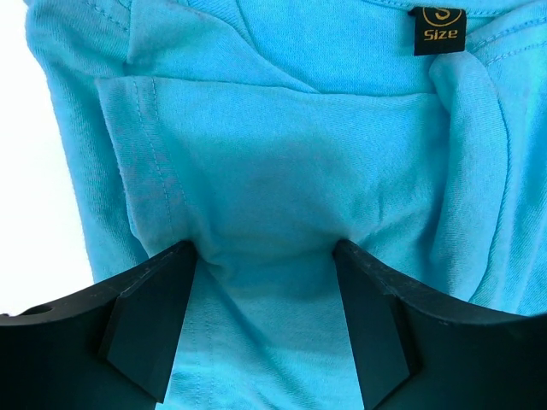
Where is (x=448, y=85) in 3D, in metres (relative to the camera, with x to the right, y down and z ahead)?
(0.063, -0.045, 0.121)

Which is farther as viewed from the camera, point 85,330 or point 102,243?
point 102,243

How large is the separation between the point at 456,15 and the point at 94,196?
14.7 cm

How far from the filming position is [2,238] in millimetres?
154

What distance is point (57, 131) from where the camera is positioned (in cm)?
13.6

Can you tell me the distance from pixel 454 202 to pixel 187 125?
0.105m

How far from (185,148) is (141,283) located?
54 mm

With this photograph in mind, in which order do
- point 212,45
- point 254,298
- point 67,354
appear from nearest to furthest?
1. point 67,354
2. point 212,45
3. point 254,298

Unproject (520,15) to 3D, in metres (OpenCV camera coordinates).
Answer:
(0.084, -0.067, 0.114)

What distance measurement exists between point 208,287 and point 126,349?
63 mm

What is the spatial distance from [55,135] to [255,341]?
123 millimetres

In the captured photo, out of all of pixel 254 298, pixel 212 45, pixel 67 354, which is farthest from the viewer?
pixel 254 298

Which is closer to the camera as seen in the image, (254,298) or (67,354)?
(67,354)

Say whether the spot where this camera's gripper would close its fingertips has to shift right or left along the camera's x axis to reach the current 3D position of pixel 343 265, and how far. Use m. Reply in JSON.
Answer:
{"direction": "right", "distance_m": 0.032}

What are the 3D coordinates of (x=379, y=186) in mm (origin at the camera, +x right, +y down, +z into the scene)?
(41, -9, 132)

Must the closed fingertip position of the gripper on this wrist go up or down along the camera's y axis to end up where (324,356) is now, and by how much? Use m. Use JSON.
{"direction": "down", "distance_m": 0.050}

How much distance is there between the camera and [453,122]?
4.86 inches

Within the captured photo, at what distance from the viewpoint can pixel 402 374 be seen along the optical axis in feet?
0.232

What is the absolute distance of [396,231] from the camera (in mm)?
140

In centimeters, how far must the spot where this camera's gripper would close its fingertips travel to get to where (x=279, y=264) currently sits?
1.2

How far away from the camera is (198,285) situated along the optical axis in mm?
146

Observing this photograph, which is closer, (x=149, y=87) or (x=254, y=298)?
(x=149, y=87)

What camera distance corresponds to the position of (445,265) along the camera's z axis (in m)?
0.137

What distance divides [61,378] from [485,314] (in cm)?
8.2

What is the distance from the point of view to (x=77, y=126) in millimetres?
122

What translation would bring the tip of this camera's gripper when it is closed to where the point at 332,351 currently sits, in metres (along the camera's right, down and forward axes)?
(0.032, 0.048, 0.000)

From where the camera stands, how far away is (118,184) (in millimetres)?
131
